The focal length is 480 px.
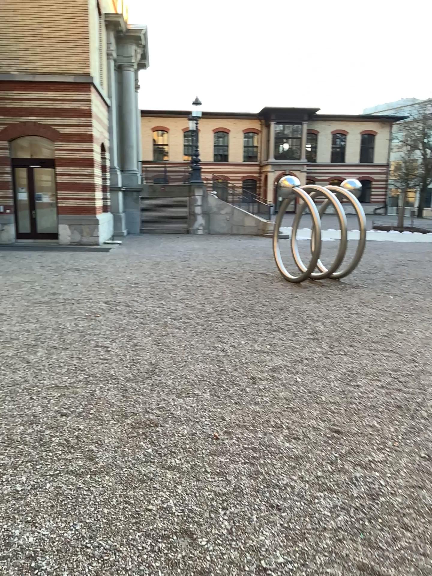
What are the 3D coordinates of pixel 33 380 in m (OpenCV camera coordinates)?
(-1.59, 0.87, 4.20)

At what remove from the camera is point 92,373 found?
441 centimetres

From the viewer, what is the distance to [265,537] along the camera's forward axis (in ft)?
7.82

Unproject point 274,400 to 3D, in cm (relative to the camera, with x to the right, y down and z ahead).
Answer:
(49, 99, 397)

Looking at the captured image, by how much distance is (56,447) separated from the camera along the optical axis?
10.2 feet

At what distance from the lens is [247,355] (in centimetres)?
496

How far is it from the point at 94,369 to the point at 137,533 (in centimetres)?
231

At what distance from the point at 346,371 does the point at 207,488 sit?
7.70 feet

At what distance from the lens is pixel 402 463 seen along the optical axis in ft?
10.1

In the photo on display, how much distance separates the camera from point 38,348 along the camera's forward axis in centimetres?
496

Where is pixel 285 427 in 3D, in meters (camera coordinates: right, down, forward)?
(0.52, 1.07, 3.51)

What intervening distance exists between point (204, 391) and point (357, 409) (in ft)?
4.16

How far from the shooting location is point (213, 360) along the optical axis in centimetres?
482

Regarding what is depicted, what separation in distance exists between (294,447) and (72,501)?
4.80 ft

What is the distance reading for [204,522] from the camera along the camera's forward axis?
2.47 meters

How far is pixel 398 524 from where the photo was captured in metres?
2.50

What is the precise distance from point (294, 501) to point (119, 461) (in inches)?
43.3
